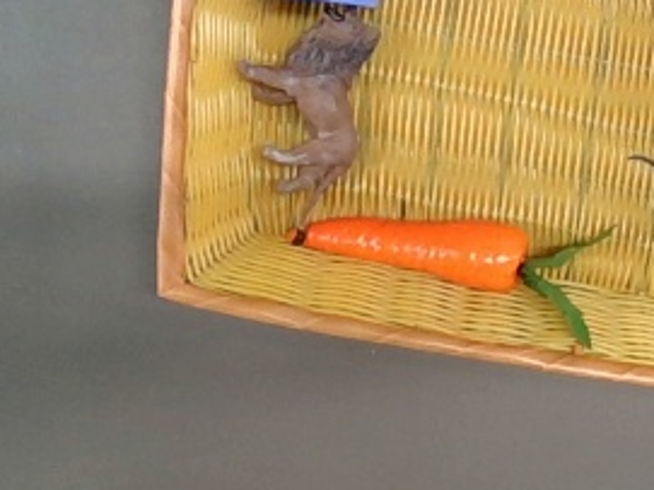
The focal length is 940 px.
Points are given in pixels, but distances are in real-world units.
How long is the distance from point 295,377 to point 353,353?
40mm

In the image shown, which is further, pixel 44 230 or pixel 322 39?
pixel 44 230

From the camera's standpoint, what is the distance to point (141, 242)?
0.605 metres

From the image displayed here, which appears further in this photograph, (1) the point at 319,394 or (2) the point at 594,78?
(1) the point at 319,394

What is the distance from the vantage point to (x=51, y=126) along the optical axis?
1.971 ft

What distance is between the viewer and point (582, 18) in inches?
21.08

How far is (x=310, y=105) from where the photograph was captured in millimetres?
544

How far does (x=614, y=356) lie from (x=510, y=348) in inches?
2.38

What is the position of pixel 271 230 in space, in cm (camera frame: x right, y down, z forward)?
(-3.1, -0.9, 58.6)

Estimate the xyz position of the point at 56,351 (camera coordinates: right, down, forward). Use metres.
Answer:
(-0.164, 0.066, 0.626)

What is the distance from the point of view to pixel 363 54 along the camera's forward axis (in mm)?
534

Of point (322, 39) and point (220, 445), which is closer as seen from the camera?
point (322, 39)

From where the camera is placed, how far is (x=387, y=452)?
0.602m

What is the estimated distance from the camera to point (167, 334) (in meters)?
0.613

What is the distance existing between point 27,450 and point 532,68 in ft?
1.308

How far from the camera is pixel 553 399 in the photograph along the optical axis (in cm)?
57.9

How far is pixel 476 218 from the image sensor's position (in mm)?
567

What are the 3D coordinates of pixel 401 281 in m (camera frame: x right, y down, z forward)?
(0.046, 0.022, 0.558)

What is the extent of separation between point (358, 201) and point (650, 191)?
0.588ft

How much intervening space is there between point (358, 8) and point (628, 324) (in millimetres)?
243

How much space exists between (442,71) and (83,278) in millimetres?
256
